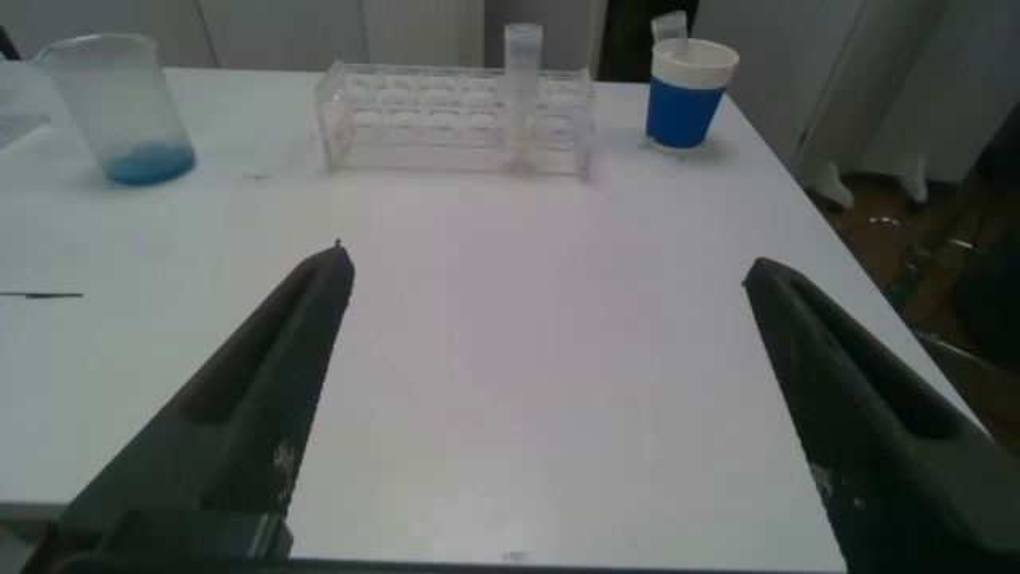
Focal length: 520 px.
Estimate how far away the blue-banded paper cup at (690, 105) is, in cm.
50.1
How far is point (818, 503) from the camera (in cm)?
25.5
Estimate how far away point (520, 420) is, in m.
0.285
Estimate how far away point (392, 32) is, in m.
1.210
